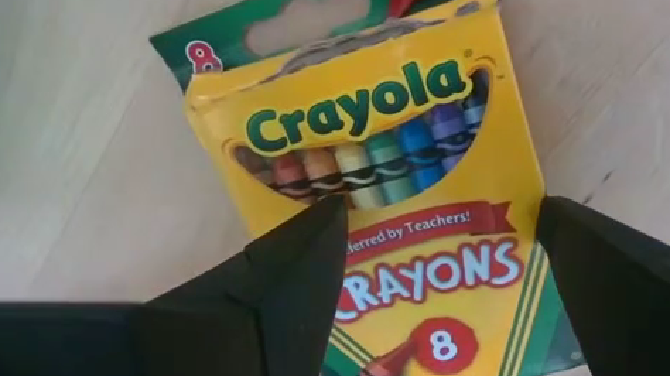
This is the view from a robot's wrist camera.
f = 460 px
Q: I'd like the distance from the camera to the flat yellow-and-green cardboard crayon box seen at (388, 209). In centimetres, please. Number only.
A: 10.2
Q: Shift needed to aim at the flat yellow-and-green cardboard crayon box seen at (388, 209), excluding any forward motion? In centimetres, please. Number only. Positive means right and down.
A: -1.4, -0.5
